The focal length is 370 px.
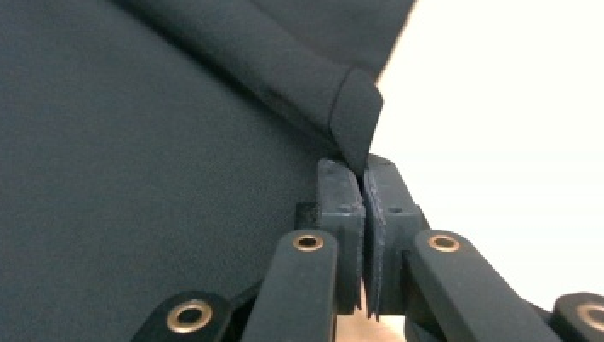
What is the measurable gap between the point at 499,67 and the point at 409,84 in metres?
0.038

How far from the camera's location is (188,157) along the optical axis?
0.484 feet

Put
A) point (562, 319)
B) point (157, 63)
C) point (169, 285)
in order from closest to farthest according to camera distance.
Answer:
1. point (562, 319)
2. point (169, 285)
3. point (157, 63)

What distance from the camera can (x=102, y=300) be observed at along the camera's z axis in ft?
0.403

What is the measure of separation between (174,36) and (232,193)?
7.8 cm

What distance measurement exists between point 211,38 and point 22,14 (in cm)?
9.6

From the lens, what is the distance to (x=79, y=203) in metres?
0.140

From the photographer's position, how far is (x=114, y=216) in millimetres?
137

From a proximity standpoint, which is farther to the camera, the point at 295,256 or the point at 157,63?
the point at 157,63

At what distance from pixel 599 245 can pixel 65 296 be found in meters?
0.181

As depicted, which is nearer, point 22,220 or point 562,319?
point 562,319

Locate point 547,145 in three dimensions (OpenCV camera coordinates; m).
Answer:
(0.093, -0.010, 0.135)

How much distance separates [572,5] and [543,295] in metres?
0.124

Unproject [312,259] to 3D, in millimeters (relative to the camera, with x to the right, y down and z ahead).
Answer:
(2, 16, 67)

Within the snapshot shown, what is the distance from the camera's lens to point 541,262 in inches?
4.90

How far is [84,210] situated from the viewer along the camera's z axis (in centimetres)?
13.9

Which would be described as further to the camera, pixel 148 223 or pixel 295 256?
pixel 148 223

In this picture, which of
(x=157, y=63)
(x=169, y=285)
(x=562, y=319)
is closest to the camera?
(x=562, y=319)

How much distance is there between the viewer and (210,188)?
0.463ft

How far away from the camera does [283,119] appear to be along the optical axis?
152 millimetres

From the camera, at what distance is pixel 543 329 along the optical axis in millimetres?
49

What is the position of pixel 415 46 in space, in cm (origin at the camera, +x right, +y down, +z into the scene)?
(4.9, -5.3, 15.3)

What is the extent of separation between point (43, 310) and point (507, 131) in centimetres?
17.3
